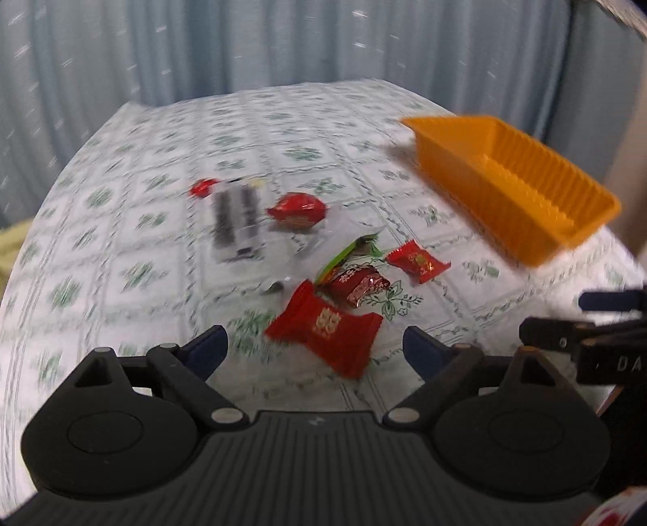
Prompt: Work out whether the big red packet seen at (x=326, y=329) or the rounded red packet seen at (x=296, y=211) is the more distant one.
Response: the rounded red packet

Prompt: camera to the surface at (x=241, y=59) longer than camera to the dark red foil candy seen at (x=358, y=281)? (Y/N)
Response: Y

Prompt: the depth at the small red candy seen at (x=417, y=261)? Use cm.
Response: Estimated at 23.9 centimetres.

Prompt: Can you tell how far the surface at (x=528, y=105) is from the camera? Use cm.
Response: About 98.2 centimetres from the camera.

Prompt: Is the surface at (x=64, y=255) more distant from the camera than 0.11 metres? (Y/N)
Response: Y

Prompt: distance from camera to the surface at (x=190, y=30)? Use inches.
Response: Estimated at 23.2 inches.

